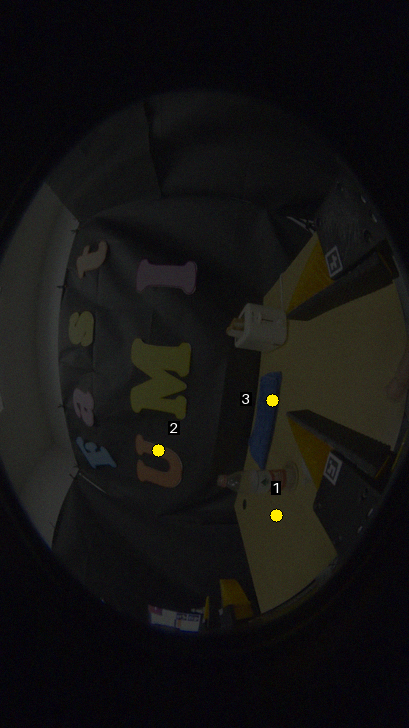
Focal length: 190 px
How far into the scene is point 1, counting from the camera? 42.1 centimeters
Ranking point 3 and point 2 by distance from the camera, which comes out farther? point 2
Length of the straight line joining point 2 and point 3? 68.5 centimeters
